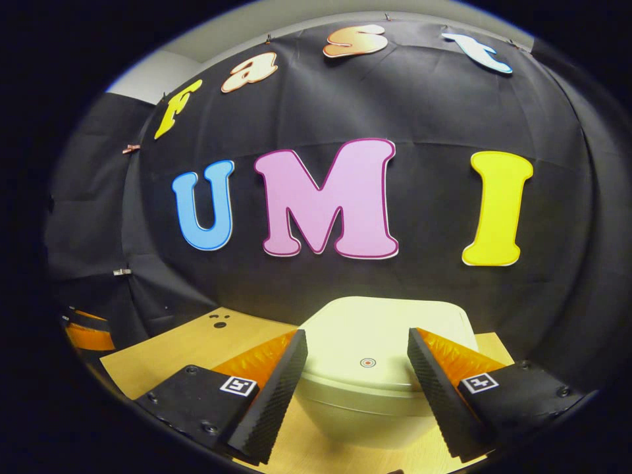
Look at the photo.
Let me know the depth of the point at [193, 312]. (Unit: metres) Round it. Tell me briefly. Roughly 0.75 meters.
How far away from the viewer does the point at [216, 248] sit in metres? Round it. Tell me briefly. 0.63 meters, roughly.
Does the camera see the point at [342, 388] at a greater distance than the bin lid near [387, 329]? No.
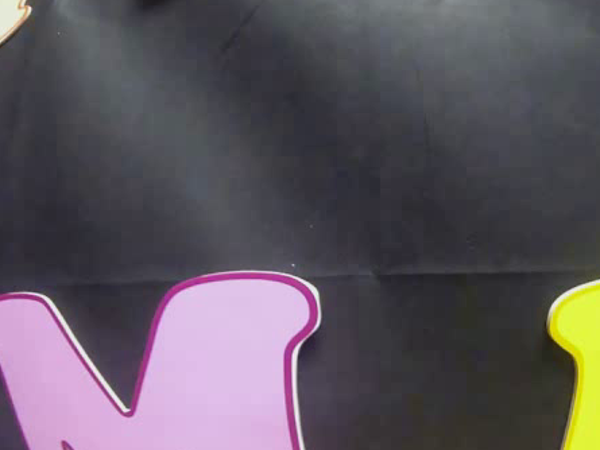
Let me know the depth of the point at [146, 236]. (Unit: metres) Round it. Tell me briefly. Roughly 0.30 meters.
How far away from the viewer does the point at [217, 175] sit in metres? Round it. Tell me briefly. 0.30 meters, roughly.
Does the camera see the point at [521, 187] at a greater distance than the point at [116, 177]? No.
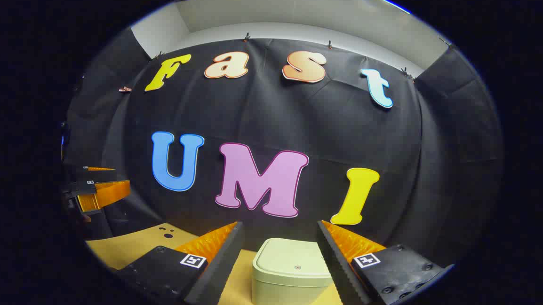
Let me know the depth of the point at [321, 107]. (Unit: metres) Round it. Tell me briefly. Roughly 0.54 meters.
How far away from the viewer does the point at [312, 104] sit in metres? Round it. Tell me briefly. 0.54 meters, roughly.
